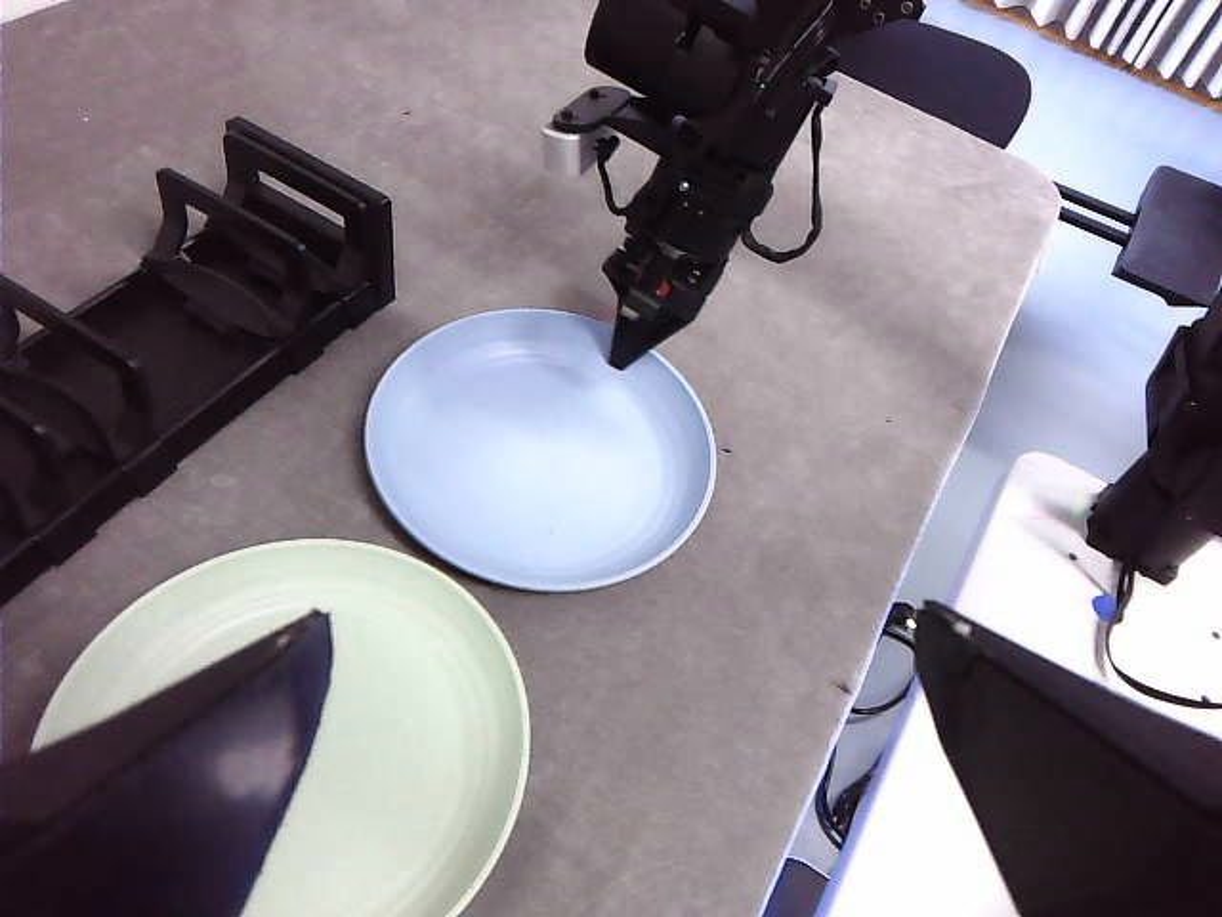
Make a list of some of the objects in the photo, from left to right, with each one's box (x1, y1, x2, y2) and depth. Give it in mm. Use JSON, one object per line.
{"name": "black dish rack", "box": [0, 118, 395, 602], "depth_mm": 527}
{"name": "light green plate", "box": [34, 541, 529, 917], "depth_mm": 385}
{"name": "light blue plate", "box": [365, 309, 716, 592], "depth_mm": 518}
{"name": "black chair", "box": [834, 19, 1031, 147], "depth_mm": 1625}
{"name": "black chair", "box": [1058, 166, 1222, 308], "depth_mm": 1473}

